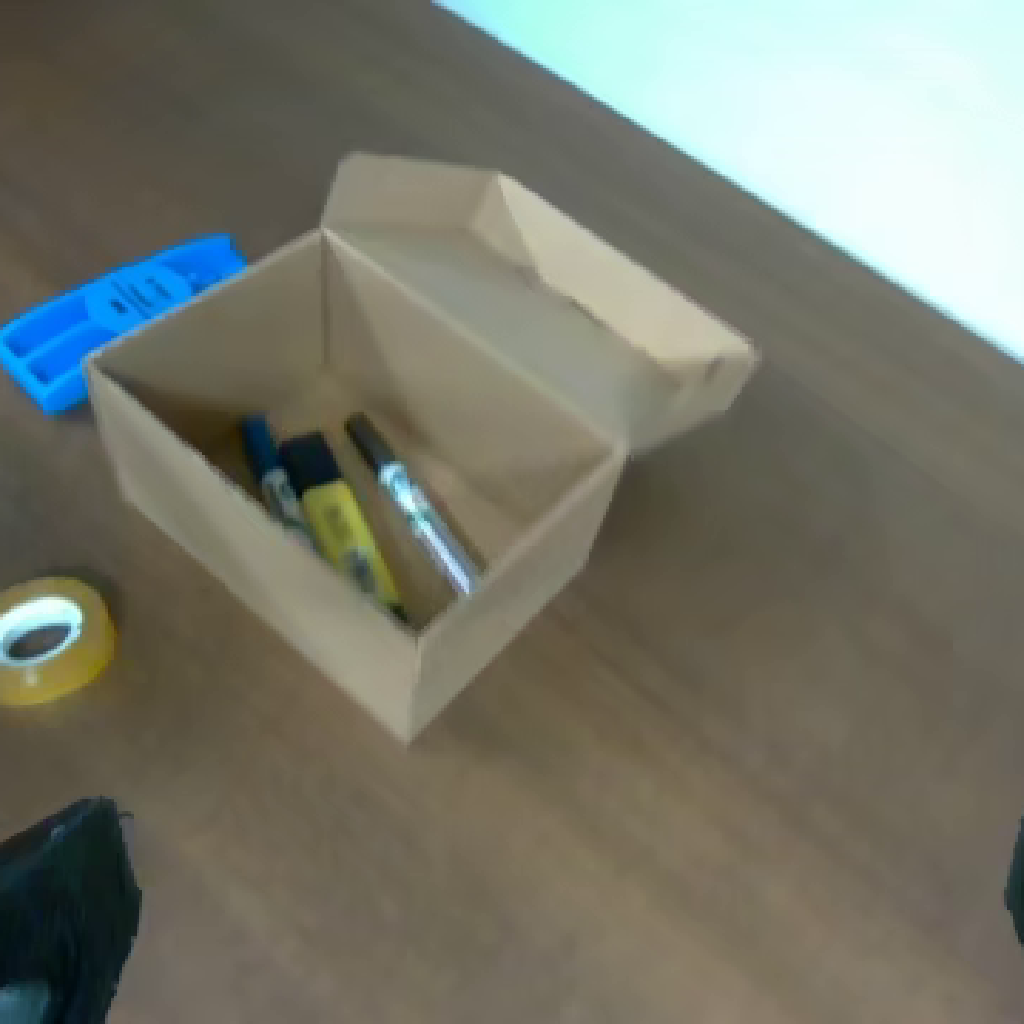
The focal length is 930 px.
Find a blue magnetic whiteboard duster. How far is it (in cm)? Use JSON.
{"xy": [92, 314], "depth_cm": 48.9}
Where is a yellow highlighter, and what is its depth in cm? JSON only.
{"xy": [334, 513], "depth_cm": 46.2}
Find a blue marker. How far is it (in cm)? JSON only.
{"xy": [257, 436], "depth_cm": 48.3}
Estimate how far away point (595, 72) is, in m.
0.738
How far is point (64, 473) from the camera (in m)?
0.461
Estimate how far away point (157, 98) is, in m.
0.642
